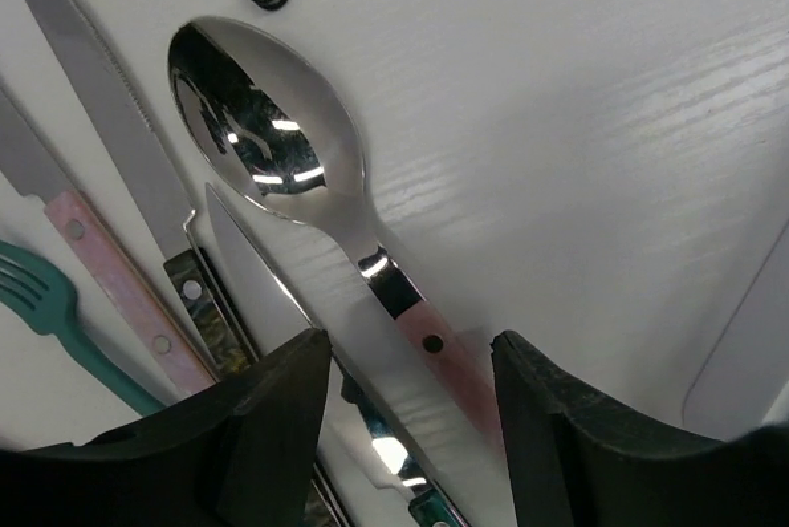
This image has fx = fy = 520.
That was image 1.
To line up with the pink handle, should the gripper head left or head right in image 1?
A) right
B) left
B
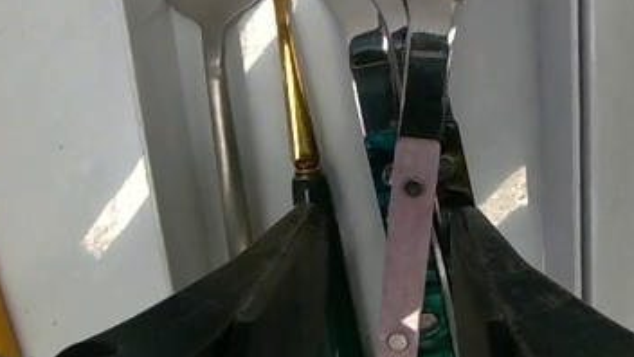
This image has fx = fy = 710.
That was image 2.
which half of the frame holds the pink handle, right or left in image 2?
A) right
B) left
A
